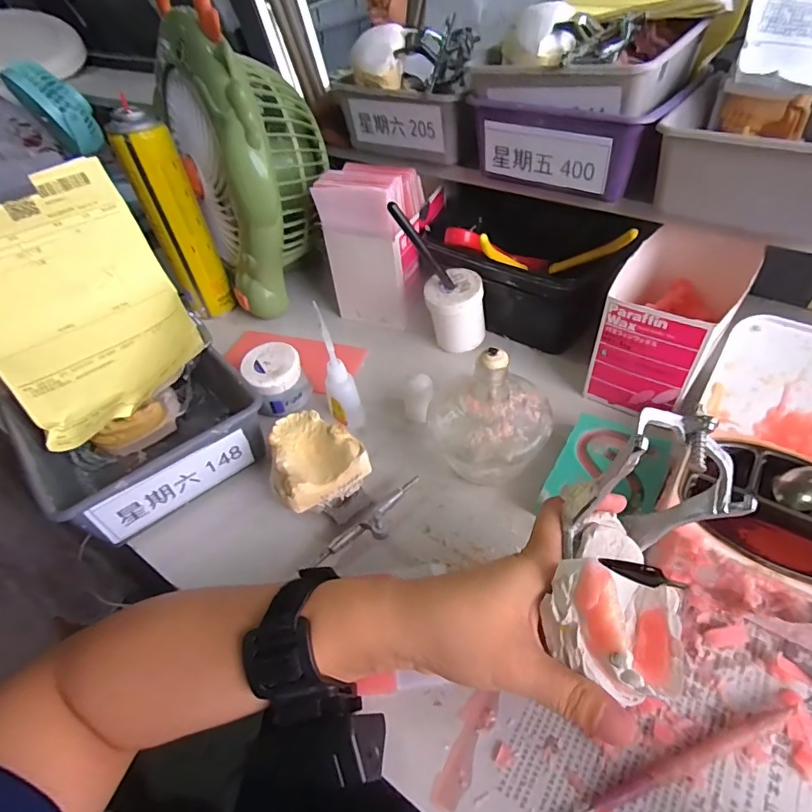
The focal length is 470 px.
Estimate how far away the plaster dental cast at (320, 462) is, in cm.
36.0
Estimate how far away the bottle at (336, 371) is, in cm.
38.9
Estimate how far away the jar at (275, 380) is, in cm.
42.5
